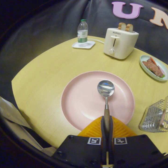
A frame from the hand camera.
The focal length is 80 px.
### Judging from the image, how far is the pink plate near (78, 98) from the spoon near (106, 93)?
3.4 in.

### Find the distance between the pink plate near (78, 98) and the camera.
9.0 in.

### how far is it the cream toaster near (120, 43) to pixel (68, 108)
13.3 in.

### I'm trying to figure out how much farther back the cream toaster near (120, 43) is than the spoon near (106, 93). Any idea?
2.6 in.

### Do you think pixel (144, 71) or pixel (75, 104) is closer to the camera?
Pixel (75, 104).

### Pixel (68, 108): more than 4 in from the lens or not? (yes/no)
Yes.

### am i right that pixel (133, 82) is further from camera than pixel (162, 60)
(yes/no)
No.

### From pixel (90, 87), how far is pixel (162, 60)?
26.3 in.

